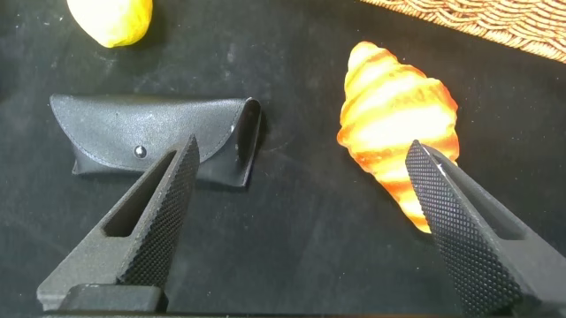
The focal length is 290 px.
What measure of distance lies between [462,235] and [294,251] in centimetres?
16.2

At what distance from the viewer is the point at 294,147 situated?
24.2cm

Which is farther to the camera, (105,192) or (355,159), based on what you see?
(105,192)

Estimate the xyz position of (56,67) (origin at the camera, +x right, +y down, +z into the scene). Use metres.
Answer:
(-0.226, -0.095, 0.286)

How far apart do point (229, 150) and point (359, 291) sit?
5.83 inches

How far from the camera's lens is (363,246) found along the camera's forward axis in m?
0.22

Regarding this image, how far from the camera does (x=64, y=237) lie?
25.9cm

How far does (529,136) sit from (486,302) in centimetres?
20.9

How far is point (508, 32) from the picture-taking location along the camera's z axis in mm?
216

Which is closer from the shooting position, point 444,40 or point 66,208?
point 444,40

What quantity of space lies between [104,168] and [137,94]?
0.221 feet

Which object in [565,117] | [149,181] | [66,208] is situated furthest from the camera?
[66,208]

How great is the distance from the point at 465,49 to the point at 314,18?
0.13 meters

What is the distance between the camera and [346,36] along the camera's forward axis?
0.25m

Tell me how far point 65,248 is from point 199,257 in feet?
0.42

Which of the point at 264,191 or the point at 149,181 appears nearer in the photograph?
the point at 149,181

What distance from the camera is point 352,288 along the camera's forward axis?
22.0 centimetres

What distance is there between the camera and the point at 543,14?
191 millimetres

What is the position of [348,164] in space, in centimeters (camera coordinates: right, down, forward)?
(5.5, 0.2, 23.4)

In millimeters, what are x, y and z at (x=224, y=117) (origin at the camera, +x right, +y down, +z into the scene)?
(-43, -33, 218)

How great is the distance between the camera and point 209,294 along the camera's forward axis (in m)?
0.23

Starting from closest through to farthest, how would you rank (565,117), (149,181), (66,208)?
(149,181), (565,117), (66,208)

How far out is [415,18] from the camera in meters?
0.24
